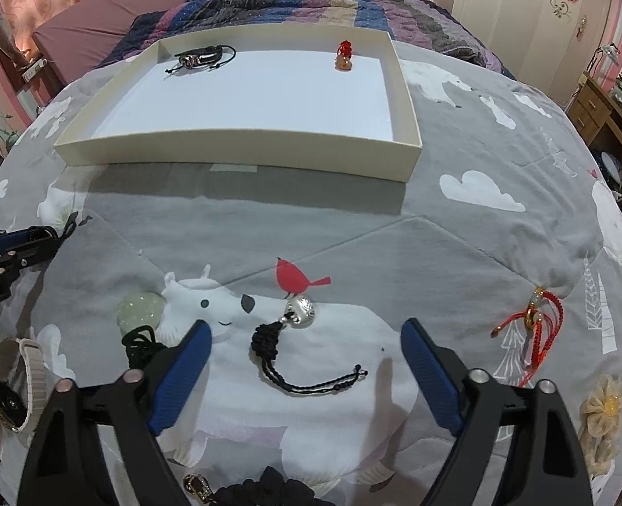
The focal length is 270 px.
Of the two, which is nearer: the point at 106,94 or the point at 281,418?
the point at 281,418

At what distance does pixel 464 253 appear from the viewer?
151mm

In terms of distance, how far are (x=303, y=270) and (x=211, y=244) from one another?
0.06m

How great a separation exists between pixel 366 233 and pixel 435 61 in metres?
0.31

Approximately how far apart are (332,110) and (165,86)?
206mm

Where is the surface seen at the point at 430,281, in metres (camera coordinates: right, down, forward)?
(0.068, 0.017, 0.144)

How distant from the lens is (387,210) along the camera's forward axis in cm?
16.4

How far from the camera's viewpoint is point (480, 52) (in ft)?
2.28

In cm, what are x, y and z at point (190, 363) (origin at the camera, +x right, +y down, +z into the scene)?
(-4.6, 4.2, 9.0)

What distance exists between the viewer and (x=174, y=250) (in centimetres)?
15.0

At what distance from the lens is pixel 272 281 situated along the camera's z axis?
0.14 metres

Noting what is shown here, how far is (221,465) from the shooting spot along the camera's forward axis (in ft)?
0.33

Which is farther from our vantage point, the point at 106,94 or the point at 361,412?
the point at 106,94

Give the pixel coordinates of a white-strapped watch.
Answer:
[19,378]

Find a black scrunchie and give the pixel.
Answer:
(269, 497)

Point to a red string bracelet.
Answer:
[536, 321]

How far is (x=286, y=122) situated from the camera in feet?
0.66

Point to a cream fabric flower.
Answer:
(601,414)

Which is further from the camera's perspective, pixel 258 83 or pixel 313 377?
pixel 258 83

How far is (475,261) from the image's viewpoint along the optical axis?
14.9 cm

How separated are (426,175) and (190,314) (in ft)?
0.59

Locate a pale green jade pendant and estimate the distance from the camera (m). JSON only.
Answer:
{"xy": [142, 310], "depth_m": 0.132}

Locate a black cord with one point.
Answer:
(303, 385)
